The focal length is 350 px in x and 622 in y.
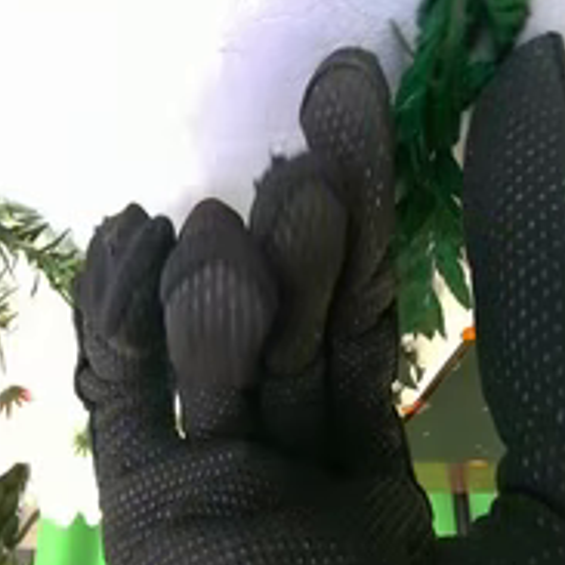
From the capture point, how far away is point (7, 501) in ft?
8.766

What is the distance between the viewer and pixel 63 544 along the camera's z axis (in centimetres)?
123.4

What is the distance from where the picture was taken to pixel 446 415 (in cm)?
26.3

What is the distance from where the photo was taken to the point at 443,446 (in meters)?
0.309
